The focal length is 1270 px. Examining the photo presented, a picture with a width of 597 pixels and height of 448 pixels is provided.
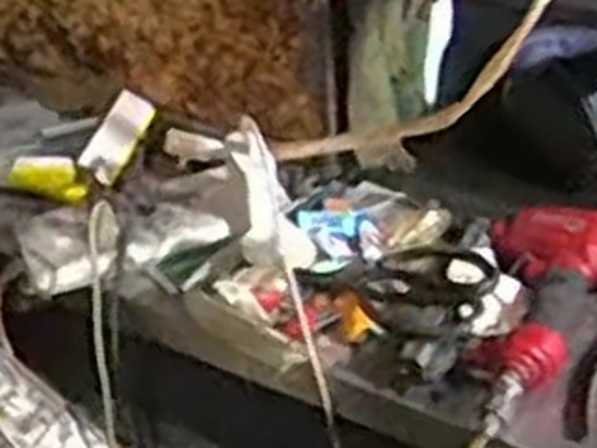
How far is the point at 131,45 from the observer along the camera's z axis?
47.90 inches

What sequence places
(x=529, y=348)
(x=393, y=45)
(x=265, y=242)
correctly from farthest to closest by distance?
1. (x=393, y=45)
2. (x=265, y=242)
3. (x=529, y=348)

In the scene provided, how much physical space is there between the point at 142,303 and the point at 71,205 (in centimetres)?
13.5

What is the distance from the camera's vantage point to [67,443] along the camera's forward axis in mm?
1109

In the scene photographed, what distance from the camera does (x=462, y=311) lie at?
102.3cm

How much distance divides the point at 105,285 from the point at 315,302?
18.3 centimetres

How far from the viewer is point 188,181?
116.6 centimetres

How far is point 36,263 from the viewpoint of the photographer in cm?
109.9

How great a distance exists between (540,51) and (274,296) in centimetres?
48.1

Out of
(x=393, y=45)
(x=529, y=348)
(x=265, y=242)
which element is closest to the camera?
(x=529, y=348)

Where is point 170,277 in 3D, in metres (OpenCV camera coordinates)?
(-0.113, 0.047, 1.114)

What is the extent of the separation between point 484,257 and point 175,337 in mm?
274

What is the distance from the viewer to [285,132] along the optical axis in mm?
1174

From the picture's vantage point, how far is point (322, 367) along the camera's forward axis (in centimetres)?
101.7

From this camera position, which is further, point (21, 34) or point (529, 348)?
point (21, 34)

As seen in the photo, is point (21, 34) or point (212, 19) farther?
point (21, 34)

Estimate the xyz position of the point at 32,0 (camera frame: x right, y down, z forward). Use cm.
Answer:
(-26.4, -22.2, 124.5)

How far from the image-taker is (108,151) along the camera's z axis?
1.19 metres

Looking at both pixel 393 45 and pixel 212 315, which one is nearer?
pixel 212 315

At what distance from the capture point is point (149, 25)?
1187 mm

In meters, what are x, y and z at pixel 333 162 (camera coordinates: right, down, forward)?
(0.033, -0.057, 1.181)

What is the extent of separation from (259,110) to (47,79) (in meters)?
0.26

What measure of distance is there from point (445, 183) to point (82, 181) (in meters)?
0.36
